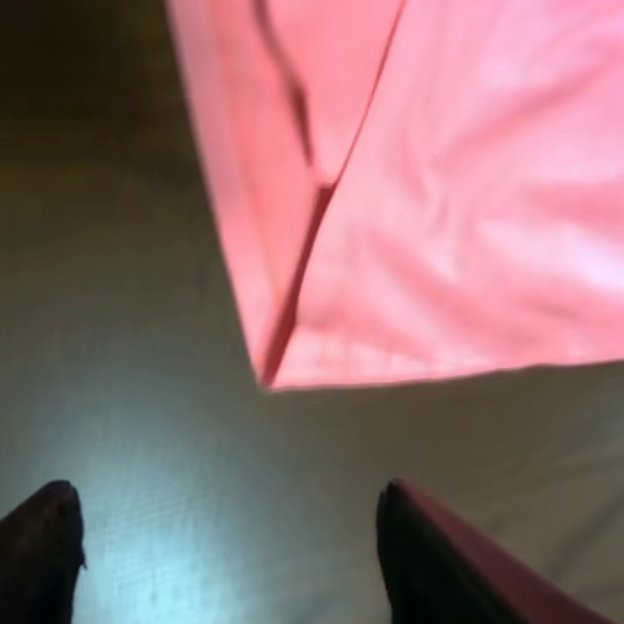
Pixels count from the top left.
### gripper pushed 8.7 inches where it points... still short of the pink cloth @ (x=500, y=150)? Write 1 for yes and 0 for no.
0

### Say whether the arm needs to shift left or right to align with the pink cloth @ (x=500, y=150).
right

